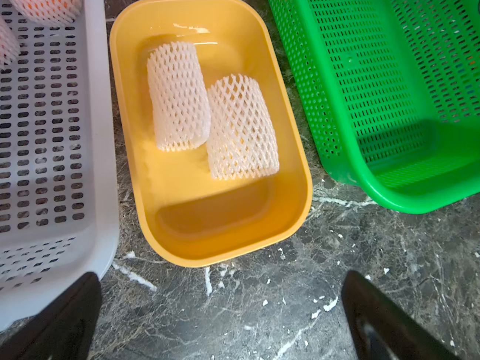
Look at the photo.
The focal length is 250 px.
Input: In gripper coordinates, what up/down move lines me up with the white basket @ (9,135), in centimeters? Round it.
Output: The gripper's vertical error to the white basket @ (9,135), expressed in its own frame, is 2 cm down.
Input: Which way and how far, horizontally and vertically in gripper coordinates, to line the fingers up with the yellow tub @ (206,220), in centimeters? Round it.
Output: In the gripper's frame, pointing the fingers straight at the yellow tub @ (206,220) calls for a shift of 1 cm to the left and 11 cm down.
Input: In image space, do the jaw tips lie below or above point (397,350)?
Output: In the photo, the jaw tips are above point (397,350).
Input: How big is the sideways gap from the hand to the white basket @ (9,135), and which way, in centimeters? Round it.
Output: From here, 22 cm to the left.
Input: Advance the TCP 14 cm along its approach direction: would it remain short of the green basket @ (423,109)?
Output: yes
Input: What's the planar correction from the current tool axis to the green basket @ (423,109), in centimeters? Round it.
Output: Move 31 cm to the right and 4 cm down.
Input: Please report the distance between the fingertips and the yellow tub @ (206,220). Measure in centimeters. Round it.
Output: That's about 18 cm.
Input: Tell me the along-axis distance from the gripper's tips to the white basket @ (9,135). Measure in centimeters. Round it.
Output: 17 cm from the fingertips.
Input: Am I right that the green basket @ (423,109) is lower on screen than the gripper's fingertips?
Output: No.
